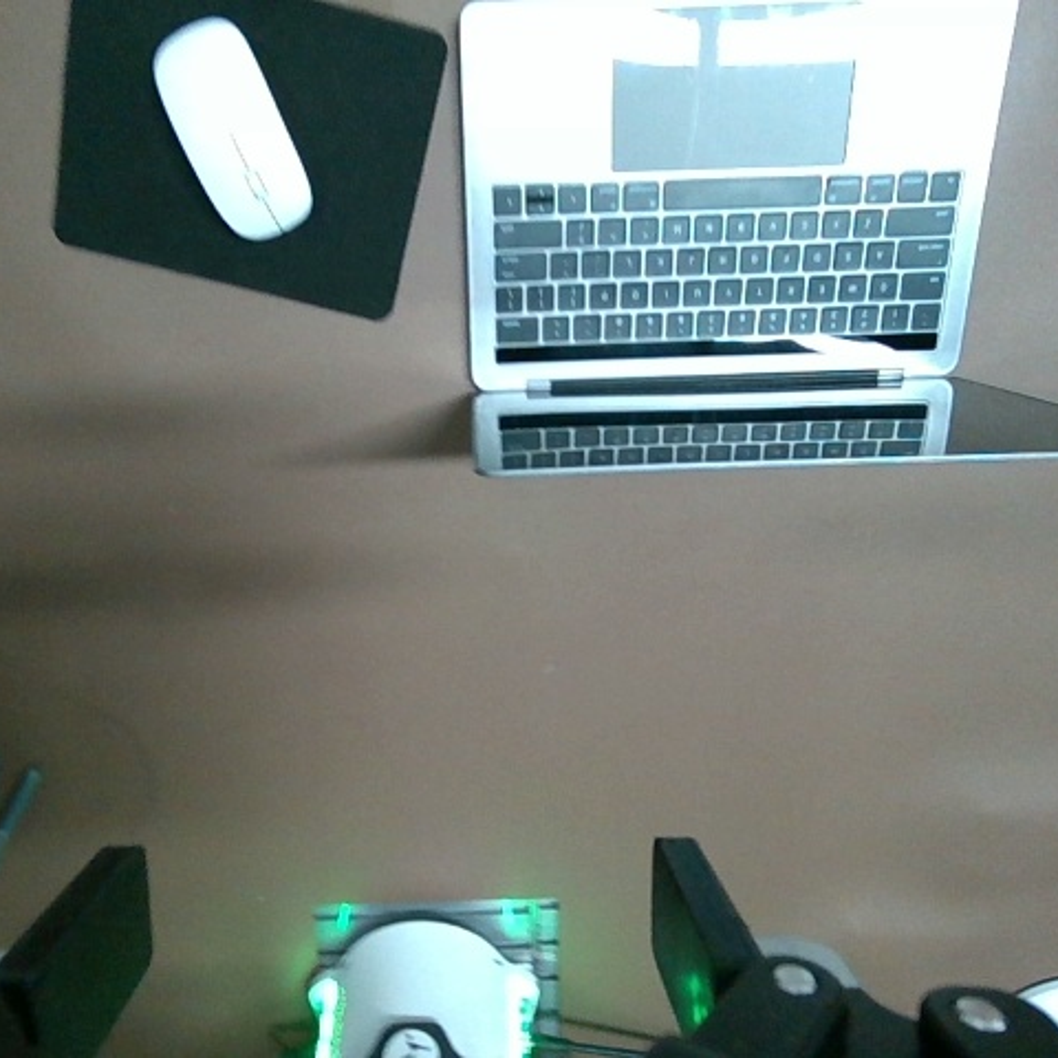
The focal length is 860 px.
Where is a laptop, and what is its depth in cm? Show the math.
Pixel: (728, 197)
Edge pixels: (468, 236), (977, 236)
Size in pixels = 977 - 468 = 509 px
Actual size ~ 30.2 cm
Distance = focal length * actual size / size in pixels = 860 * 30.2 / 509 = 51.0 cm
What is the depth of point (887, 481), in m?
0.562
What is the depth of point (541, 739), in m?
0.631
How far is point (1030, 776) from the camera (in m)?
0.643
